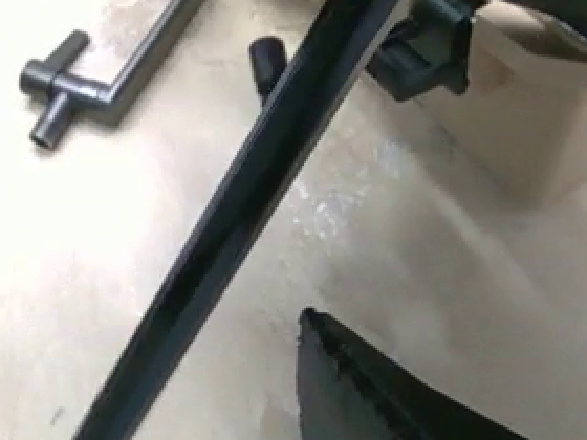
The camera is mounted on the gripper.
Input: Camera-to-spot at pixel (338, 311) range, in cm?
Output: 59.9 centimetres
Input: How far does the camera sit from the spot at pixel (426, 283), in cm?
Output: 60.8 centimetres
Input: Along the viewing direction, how far away is the spot at pixel (302, 277), in cm?
Output: 61.3 centimetres
